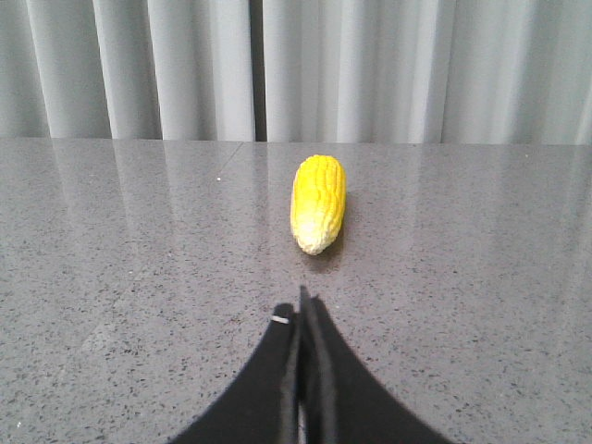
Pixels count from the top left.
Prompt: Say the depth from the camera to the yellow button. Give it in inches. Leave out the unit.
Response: No yellow button visible.

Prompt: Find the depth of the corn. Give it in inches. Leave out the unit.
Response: 14.5

